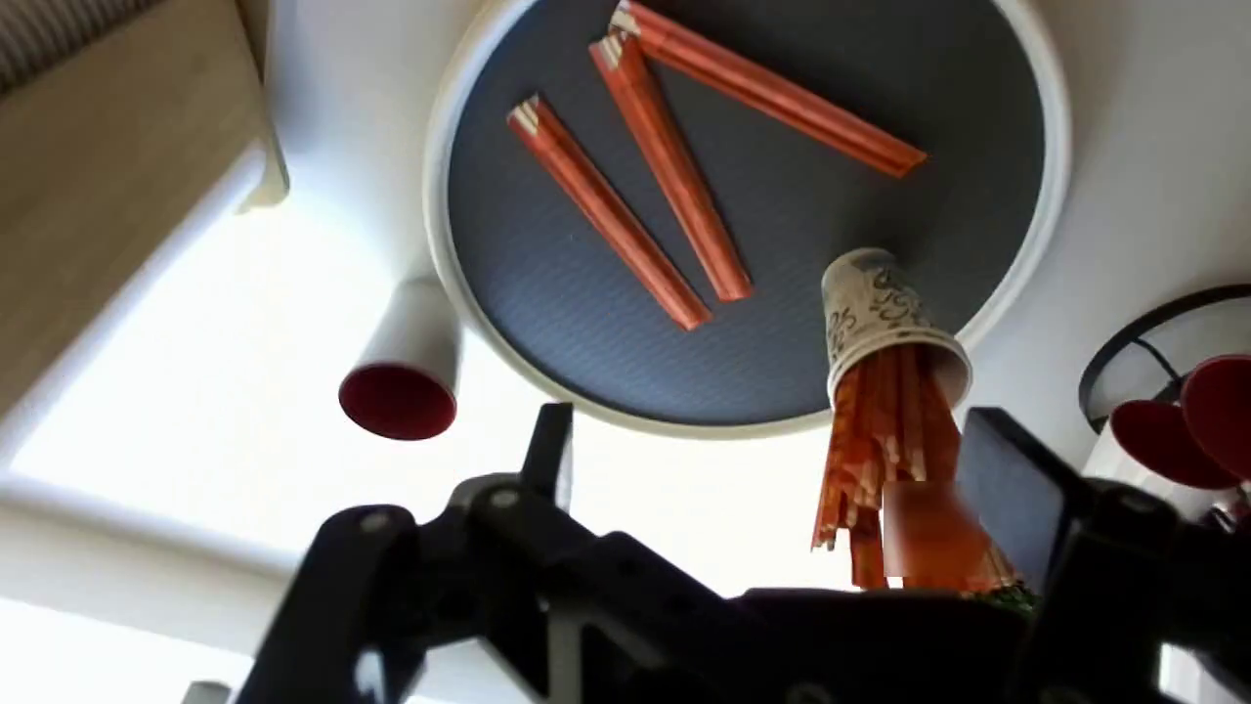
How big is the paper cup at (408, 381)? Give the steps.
True size ≈ 11.3 cm
Edge pixels: (378, 434), (451, 308)
Size in pixels = √((451 − 378)² + (434 − 308)²) = 146 px
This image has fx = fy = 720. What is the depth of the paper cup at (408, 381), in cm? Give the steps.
Distance = focal length × true size / size in pixels = 720 × 11.3 / 146 = 55.7 cm
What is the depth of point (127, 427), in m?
0.719
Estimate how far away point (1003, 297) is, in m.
0.555
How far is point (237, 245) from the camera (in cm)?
56.7
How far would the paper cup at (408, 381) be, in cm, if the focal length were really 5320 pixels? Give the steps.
Distance = focal length × true size / size in pixels = 5320 × 11.3 / 146 = 411.8 cm
